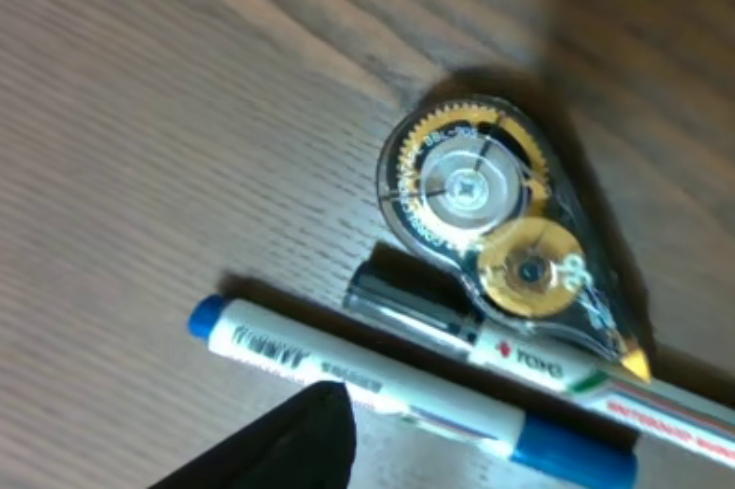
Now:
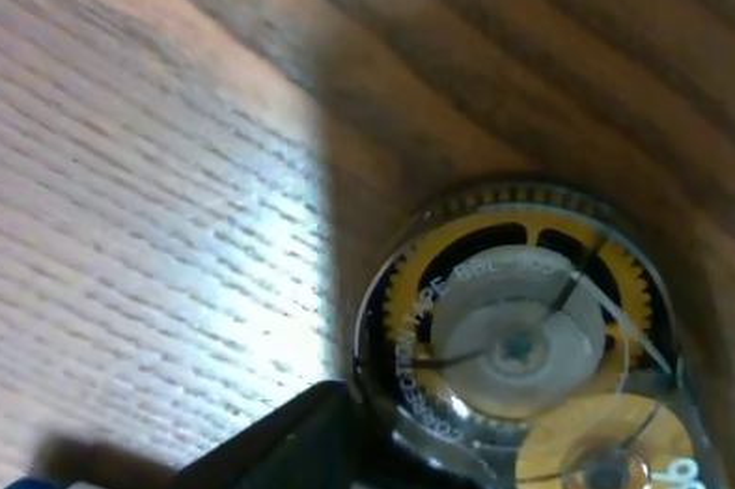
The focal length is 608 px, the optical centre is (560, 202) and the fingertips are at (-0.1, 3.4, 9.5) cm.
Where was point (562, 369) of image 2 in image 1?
[495, 201]
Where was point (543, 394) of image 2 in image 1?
[486, 217]
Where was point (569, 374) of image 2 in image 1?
[500, 204]
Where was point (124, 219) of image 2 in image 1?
[258, 139]
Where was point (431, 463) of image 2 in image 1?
[431, 271]
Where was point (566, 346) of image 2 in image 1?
[495, 186]
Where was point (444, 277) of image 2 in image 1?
[426, 149]
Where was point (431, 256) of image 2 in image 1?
[422, 139]
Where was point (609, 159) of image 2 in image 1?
[514, 81]
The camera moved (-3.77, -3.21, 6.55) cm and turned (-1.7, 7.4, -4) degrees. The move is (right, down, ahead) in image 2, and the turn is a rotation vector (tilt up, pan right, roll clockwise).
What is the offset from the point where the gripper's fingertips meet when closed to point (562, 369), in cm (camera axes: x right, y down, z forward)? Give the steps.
Match in image 1: (495, 201)
Lens distortion: small
With the camera's turn undone = (495, 201) rotated by (1.7, -7.4, 4) degrees = (415, 175)
Shift in y = 175 - 369 = -194 px
Pixels from centre = 175 - 202 = -27 px
Depth = (focal length · move down - pixels from centre · move ahead) / shift = (608 · (-3.21) - (-27) · 6.55) / (-194) = (-1951.68 - (-176.85)) / (-194) = -1774.83 / (-194) = 9.1 cm
Right of the camera = (x - centre x) · depth / focal length = (562 - 560) · 9.1 / 608 = 0.0 cm
Down from the camera = (y - centre y) · depth / focal length = (369 - 202) · 9.1 / 608 = 2.5 cm
From the fingertips = (right, down, depth) - fingertips = (0.0, 2.5, 9.1) - (-0.1, 3.4, 9.5) = (0.1, -0.9, -0.4) cm
Between the fingers? yes
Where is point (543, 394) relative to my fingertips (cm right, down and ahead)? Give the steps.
Match in image 1: (486, 217)
Lens distortion: small
With the camera's turn undone = (486, 217) rotated by (1.7, -7.4, 4) degrees = (404, 191)
Shift in y = 191 - 394 = -203 px
Pixels from centre = 191 - 202 = -11 px
Depth = (focal length · move down - pixels from centre · move ahead) / shift = (608 · (-3.21) - (-11) · 6.55) / (-203) = (-1951.68 - (-72.05)) / (-203) = -1879.63 / (-203) = 9.3 cm
Right of the camera = (x - centre x) · depth / focal length = (543 - 560) · 9.3 / 608 = -0.3 cm
Down from the camera = (y - centre y) · depth / focal length = (394 - 202) · 9.3 / 608 = 2.9 cm
From the fingertips = (right, down, depth) - fingertips = (-0.3, 2.9, 9.3) - (-0.1, 3.4, 9.5) = (-0.2, -0.5, -0.2) cm
Between the fingers? yes
